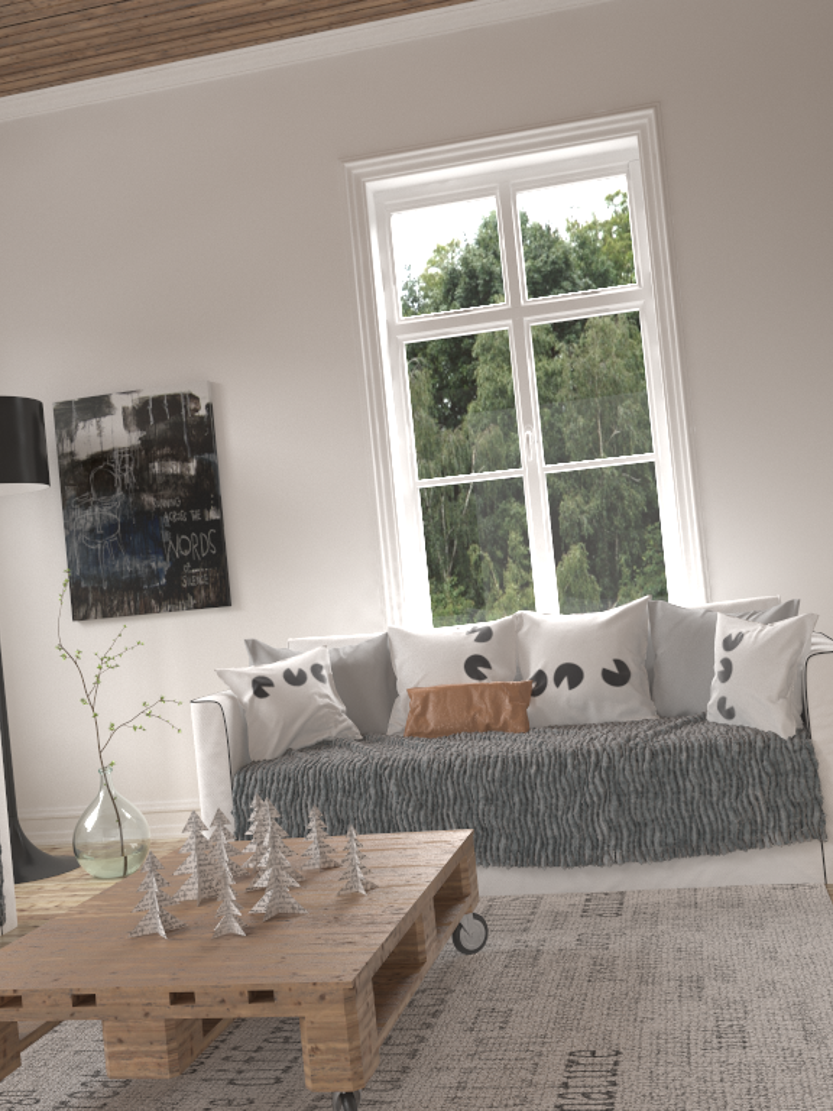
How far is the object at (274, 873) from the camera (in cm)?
256.8
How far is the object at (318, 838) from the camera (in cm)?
294.7
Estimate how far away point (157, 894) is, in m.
2.467
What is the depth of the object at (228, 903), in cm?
245.3
